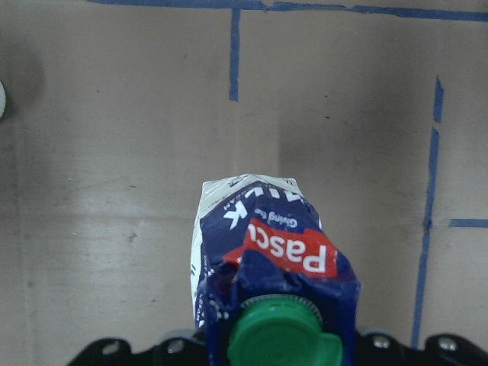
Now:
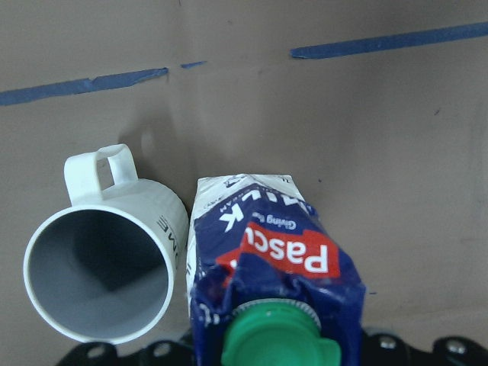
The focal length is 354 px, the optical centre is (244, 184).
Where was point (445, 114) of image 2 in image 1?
[190, 59]
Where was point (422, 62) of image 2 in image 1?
[175, 18]
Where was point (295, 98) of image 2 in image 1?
[84, 28]
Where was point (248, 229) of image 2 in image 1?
moved
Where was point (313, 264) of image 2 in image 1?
moved
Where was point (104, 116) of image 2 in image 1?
out of view
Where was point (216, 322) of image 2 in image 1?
moved
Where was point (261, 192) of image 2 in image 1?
moved
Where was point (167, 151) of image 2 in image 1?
out of view
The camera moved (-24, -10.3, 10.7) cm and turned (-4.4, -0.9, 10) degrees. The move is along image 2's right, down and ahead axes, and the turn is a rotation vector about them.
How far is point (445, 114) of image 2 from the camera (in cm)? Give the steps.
Match in image 1: (190, 59)
Lens distortion: small
With the camera's turn undone = (190, 59) rotated by (4.4, 0.9, -10) degrees = (170, 39)
Shift in x = 170 − 445 = -275 px
Pixels from centre = 170 − 244 = -74 px
Depth = (focal length × move right − pixels from centre × move ahead) / shift = (354 × (-24) − (-74) × 10.7) / (-275) = (-8496 − (-791.8)) / (-275) = -7704.2 / (-275) = 28.0 cm
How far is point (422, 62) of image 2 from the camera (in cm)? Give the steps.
Match in image 1: (175, 18)
Lens distortion: small
With the camera's turn undone = (175, 18) rotated by (4.4, 0.9, -10) degrees = (147, -1)
Shift in x = 147 − 422 = -275 px
Pixels from centre = 147 − 244 = -97 px
Depth = (focal length × move right − pixels from centre × move ahead) / shift = (354 × (-24) − (-97) × 10.7) / (-275) = (-8496 − (-1037.9)) / (-275) = -7458.1 / (-275) = 27.1 cm
